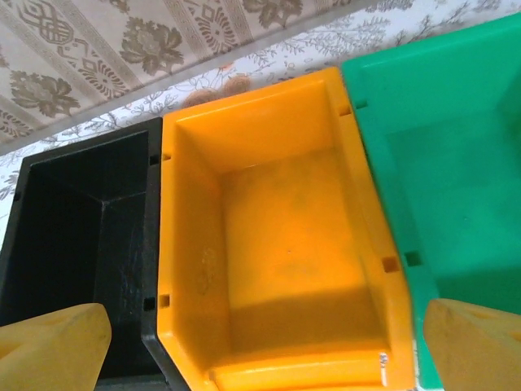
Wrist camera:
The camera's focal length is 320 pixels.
**Tell me the sideways offset of the green bin @ column 456, row 162 relative to the end effector.**
Right by 14 centimetres.

**Does the yellow-orange bin @ column 286, row 245 lie closer than 8 centimetres to the tips of the claw? (yes/no)**
No.

**What is the lateral distance, with direction, from the gripper tips to the black bin @ column 73, row 211?**
Left by 16 centimetres.

**Ignoring left-right and up-down, how far ahead of the fingers along the tool axis is the green bin @ column 456, row 162?**
15 centimetres.

